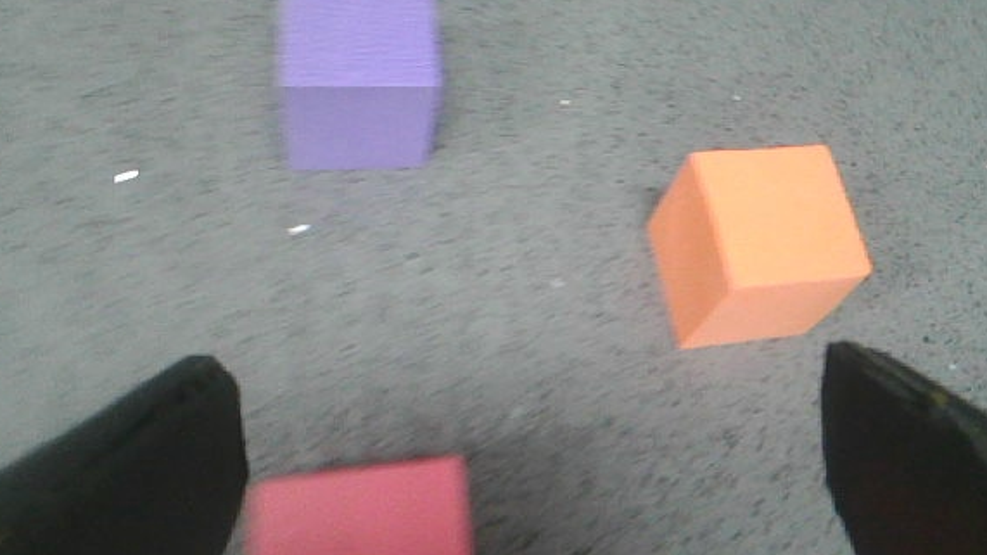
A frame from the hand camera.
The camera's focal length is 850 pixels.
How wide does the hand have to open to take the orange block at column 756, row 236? roughly 8.1 centimeters
